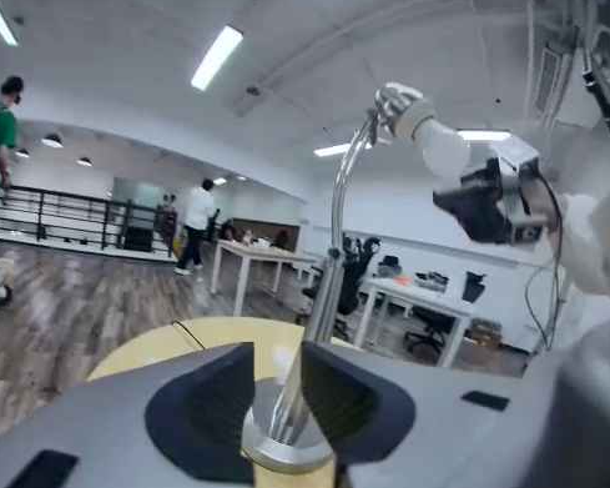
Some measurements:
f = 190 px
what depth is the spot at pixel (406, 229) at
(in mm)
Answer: 3877 millimetres
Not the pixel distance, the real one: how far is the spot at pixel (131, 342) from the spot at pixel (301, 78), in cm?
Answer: 352.2 centimetres
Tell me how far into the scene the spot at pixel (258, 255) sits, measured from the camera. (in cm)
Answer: 188.0 centimetres
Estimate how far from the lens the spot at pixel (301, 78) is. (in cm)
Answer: 240.2 centimetres
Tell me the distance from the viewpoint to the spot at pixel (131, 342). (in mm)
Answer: 246 millimetres
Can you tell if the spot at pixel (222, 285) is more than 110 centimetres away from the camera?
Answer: yes
